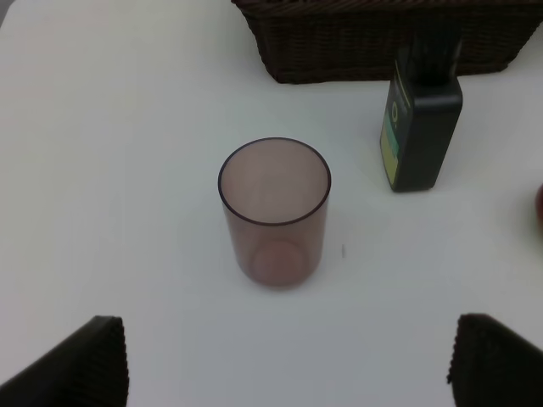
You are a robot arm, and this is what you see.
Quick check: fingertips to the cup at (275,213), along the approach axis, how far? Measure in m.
approx. 0.239 meters
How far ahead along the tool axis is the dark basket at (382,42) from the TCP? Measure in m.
approx. 0.400 meters
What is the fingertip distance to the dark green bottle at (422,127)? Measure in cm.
approx. 28.3 centimeters
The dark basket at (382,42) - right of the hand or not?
yes
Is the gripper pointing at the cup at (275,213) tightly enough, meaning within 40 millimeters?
no
